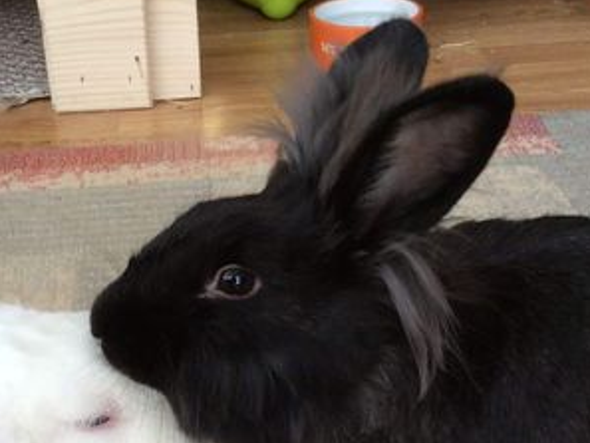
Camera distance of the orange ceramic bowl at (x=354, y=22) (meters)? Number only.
1.429

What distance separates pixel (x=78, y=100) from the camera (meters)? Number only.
1.427

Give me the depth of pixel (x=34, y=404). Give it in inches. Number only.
28.7

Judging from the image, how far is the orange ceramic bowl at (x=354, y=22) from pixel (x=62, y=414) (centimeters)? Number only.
81.9

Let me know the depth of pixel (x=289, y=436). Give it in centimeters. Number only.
75.1

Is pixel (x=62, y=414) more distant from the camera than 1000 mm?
no

